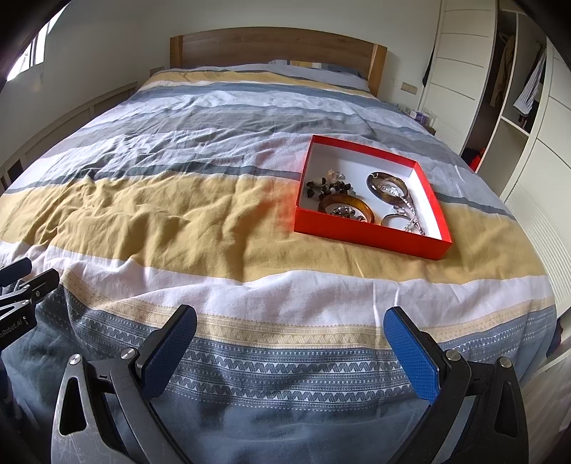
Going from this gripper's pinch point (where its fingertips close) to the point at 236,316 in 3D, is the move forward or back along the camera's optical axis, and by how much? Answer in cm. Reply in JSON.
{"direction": "forward", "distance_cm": 3.0}

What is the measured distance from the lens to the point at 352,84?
4.052ft

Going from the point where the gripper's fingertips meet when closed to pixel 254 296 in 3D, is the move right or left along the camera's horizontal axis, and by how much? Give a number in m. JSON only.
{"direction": "left", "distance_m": 0.029}

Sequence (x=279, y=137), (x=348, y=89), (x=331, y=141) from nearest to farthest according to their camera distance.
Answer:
(x=331, y=141) → (x=279, y=137) → (x=348, y=89)

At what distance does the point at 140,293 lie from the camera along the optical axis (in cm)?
16.8

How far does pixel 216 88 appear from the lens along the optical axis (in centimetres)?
88.6

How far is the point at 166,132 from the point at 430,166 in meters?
0.635

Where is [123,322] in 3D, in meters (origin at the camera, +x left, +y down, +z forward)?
(0.139, 0.066, 0.135)

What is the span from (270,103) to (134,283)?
0.722 meters

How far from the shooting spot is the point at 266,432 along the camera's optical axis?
112 millimetres

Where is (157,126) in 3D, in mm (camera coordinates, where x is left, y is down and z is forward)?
(361, -317, 454)

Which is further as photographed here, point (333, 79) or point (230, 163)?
point (333, 79)

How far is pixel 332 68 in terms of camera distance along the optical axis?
1.297 m

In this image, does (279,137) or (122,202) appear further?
(279,137)

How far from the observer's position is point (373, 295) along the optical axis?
183 millimetres

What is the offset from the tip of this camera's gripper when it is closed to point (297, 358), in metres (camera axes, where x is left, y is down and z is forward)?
(-0.004, 0.048, 0.018)

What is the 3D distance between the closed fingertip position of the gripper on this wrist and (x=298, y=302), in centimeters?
4.4

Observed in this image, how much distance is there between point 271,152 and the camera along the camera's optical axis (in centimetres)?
37.0

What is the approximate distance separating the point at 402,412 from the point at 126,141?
2.244 feet

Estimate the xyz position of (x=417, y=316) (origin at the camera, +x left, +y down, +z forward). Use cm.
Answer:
(-12.1, 6.9, 17.7)

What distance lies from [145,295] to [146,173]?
241 mm

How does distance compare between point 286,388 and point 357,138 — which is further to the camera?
point 357,138

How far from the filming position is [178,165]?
1.014 ft

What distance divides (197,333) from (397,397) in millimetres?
168

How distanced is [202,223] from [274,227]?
0.268ft

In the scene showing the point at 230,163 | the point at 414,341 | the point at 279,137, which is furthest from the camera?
the point at 279,137

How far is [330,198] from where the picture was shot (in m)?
0.289
